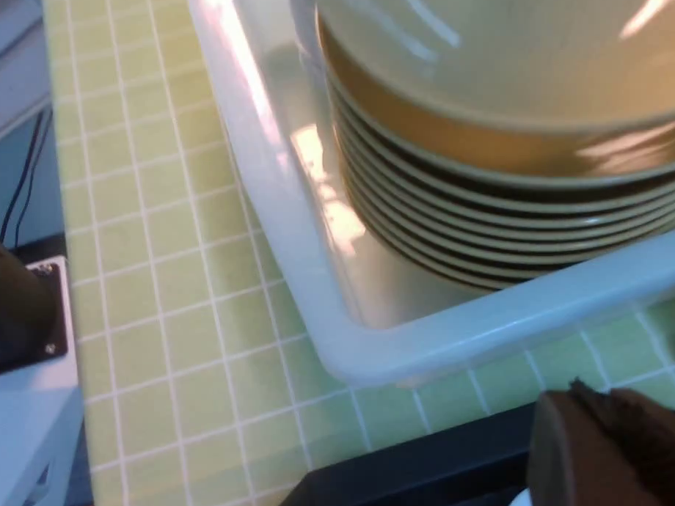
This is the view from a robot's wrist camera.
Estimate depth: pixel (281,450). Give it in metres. 0.43 m
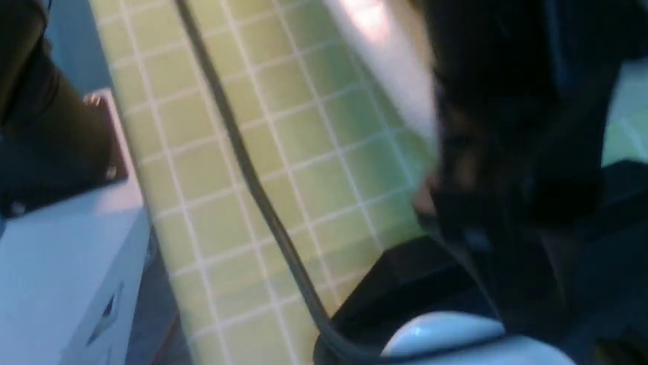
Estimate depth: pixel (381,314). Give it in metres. 0.43 m
